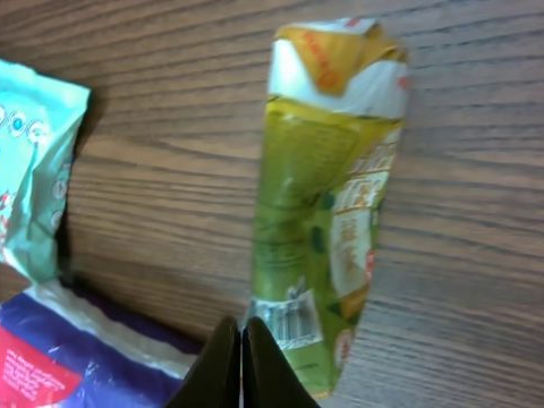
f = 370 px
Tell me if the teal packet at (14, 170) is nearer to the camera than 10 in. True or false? True.
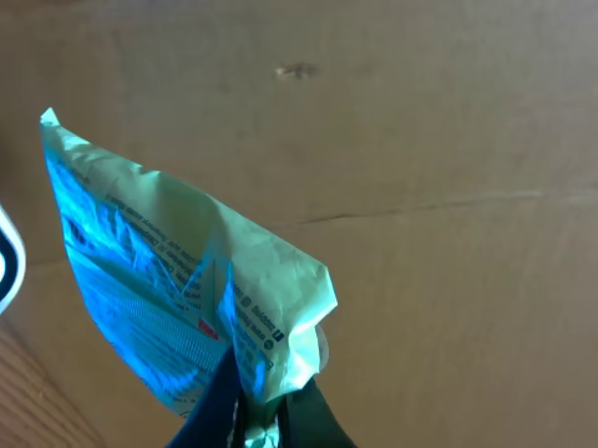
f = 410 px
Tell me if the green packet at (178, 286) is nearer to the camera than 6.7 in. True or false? True.
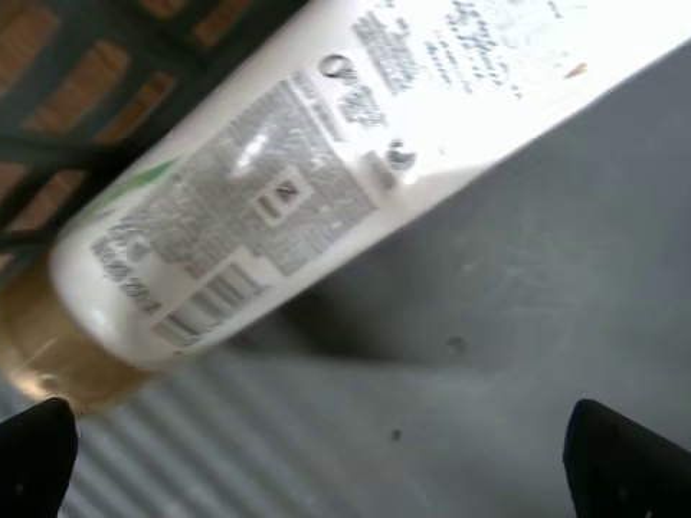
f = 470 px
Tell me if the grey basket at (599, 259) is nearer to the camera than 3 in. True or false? False.
